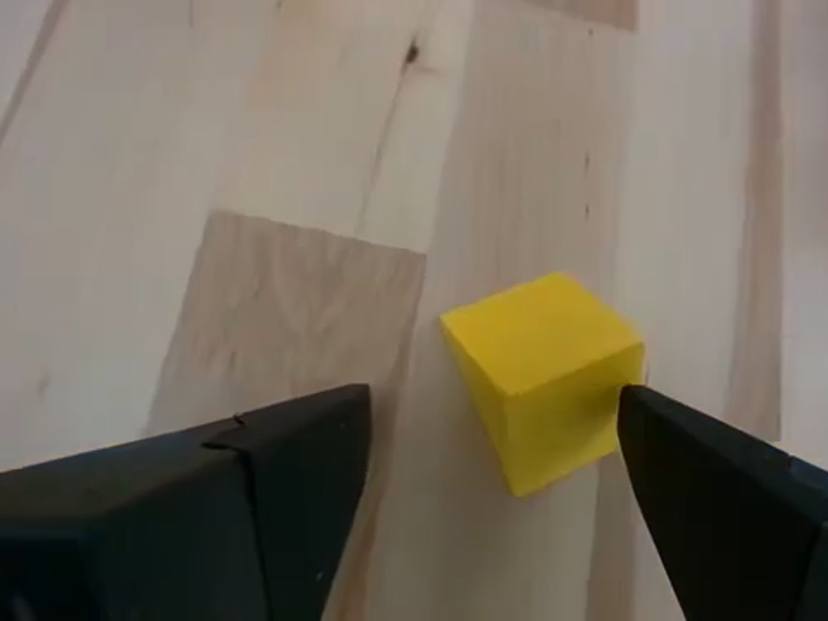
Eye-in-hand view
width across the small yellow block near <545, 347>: 0.033 m
